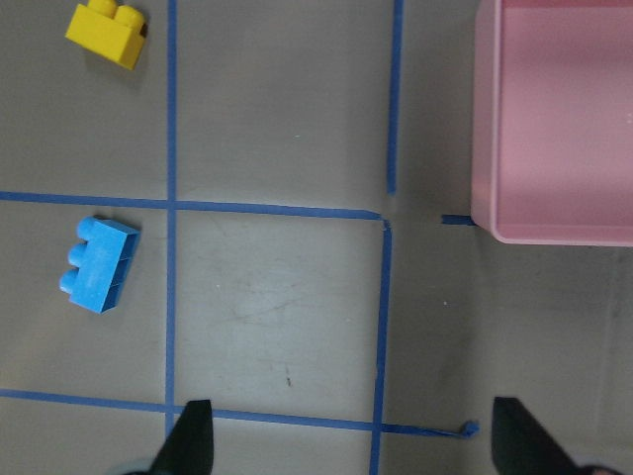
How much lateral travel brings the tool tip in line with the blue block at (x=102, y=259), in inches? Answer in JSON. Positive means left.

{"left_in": 10}

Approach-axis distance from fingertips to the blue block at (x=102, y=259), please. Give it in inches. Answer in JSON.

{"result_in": 13}

